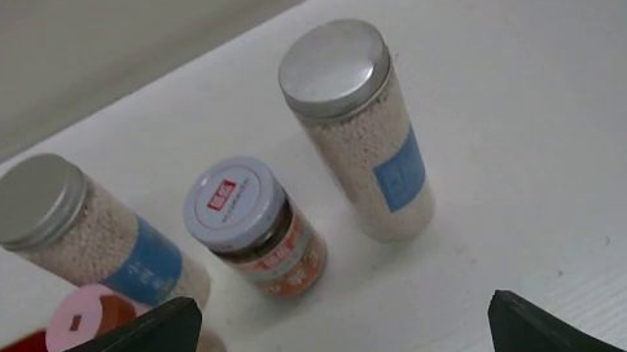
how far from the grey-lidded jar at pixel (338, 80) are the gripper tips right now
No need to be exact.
13 centimeters
